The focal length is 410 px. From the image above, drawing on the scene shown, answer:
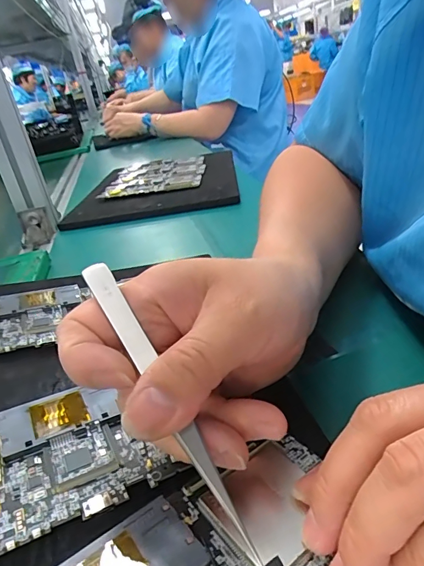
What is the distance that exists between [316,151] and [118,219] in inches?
11.21

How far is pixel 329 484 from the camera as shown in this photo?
0.134 meters

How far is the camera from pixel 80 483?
0.169 metres

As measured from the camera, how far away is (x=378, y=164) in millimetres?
262

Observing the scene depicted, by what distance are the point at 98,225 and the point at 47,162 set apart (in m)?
0.668

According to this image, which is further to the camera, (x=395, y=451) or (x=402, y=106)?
(x=402, y=106)

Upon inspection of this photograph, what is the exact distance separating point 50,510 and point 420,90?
0.874ft

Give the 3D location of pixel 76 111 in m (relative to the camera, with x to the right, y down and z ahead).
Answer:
(-0.829, -1.047, 2.498)

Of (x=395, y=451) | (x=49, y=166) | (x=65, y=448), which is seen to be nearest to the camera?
(x=395, y=451)

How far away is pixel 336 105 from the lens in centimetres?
30.3

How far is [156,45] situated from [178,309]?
1.987 meters

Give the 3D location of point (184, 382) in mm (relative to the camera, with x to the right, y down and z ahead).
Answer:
(-9, 34, 139)

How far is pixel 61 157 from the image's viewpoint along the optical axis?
1118 millimetres

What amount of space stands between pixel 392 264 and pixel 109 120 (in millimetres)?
1107

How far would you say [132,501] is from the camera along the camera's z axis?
163 millimetres

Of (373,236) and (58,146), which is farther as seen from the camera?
(58,146)

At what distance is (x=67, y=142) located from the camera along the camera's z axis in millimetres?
1130

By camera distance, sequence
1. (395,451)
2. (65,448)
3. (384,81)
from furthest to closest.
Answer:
(384,81) → (65,448) → (395,451)

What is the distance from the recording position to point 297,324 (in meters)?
0.179

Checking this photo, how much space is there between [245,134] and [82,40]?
1.731 metres

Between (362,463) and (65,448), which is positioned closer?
(362,463)

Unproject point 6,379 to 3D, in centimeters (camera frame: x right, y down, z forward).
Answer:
(-12.1, 5.7, 24.1)

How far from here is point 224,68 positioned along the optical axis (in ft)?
3.283
